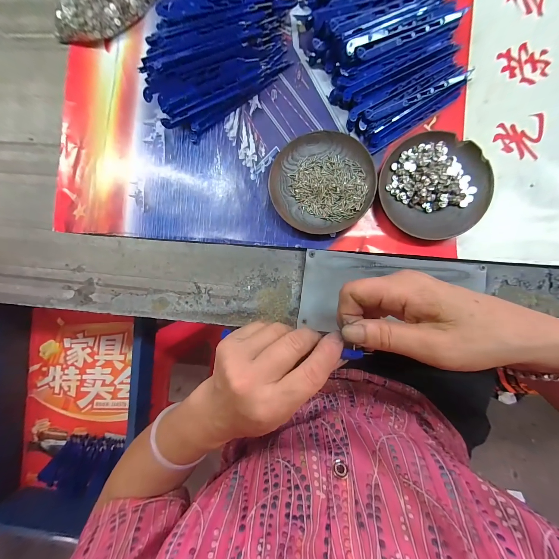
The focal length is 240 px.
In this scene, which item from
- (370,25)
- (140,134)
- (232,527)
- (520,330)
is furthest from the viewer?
(140,134)

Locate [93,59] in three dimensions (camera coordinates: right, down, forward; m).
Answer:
(-0.250, -0.296, 0.324)

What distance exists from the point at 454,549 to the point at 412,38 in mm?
455

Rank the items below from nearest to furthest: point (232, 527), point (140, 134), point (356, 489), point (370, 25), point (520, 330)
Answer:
point (520, 330), point (232, 527), point (356, 489), point (370, 25), point (140, 134)

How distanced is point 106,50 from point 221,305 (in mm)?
371

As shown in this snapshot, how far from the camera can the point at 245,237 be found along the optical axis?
293mm

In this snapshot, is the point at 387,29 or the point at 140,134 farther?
the point at 140,134

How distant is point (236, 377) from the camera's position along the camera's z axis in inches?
6.34

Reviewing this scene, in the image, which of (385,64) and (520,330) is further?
(385,64)

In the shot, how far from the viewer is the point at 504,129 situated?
0.879 ft

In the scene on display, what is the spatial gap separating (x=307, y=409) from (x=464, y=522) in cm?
18.6

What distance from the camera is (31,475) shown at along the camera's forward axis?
493 millimetres

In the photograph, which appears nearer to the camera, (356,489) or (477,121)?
(356,489)

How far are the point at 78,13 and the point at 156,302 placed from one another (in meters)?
0.367

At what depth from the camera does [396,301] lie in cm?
15.9

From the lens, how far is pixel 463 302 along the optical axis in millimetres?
149

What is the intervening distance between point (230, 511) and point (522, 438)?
3.842ft

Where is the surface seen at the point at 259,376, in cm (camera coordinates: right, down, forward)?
(-1.3, 6.5, 16.0)

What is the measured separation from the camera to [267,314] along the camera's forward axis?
0.291m

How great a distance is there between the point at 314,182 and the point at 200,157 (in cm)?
14.8

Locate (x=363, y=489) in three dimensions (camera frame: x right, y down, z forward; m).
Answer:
(0.075, 0.188, 0.216)

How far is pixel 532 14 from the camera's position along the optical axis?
267mm

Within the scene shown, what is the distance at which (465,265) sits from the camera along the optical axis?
0.265m
